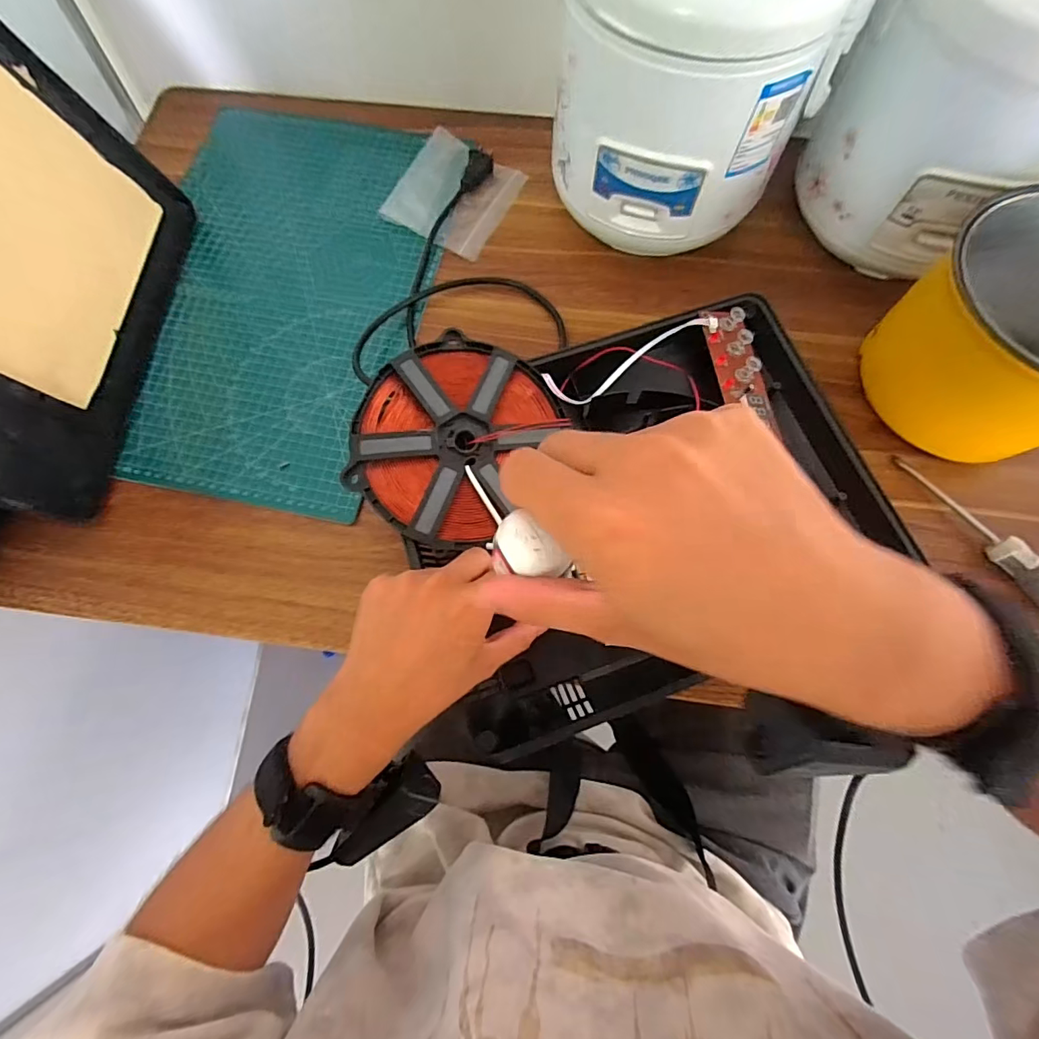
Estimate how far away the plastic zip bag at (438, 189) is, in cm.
52.5
